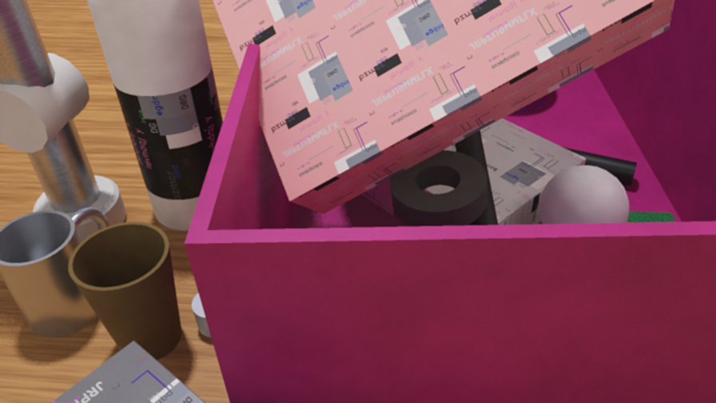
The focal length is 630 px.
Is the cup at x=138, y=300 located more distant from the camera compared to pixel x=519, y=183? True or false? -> False
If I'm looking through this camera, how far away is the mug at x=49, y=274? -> Around 19.6 inches
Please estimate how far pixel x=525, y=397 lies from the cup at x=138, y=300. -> Around 10.9 inches
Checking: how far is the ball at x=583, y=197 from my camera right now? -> Around 19.7 inches
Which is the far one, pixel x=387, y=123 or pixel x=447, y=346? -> Pixel x=387, y=123
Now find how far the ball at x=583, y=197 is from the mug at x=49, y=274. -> Around 16.8 inches
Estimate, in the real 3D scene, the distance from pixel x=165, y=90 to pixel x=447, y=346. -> Around 13.2 inches
